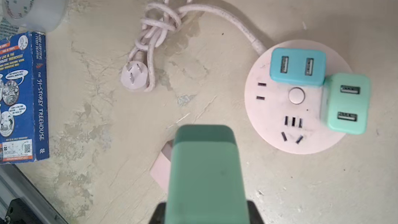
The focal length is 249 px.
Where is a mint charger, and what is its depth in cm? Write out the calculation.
Location: (346, 104)
Endpoints: (343, 132), (348, 74)
Size in pixels = √((348 - 343)² + (132 - 74)²) = 58 px
Real size ≈ 3.9 cm
Depth = focal length · real size / size in pixels = 249 · 3.9 / 58 = 16.7 cm
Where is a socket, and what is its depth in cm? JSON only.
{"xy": [276, 124], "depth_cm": 23.8}
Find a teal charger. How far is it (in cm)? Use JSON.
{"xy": [297, 65], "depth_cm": 19.0}
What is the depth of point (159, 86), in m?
0.327
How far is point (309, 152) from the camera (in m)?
0.225
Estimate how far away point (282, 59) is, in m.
0.196
